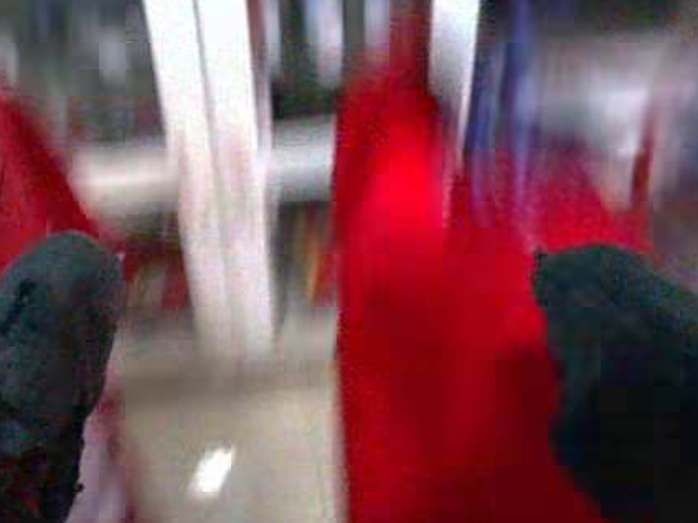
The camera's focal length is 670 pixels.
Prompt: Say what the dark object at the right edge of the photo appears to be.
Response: It appears to be a dark, rounded gripper fingertip.

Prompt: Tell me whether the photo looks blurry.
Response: Yes, the photo looks blurry.

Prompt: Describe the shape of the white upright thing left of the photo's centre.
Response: Long, straight and narrow.

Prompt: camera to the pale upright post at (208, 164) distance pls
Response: approximately 92.6 cm

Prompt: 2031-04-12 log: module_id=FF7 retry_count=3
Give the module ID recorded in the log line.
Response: The module ID recorded is FF7.

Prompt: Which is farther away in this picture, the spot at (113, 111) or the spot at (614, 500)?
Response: the spot at (113, 111)

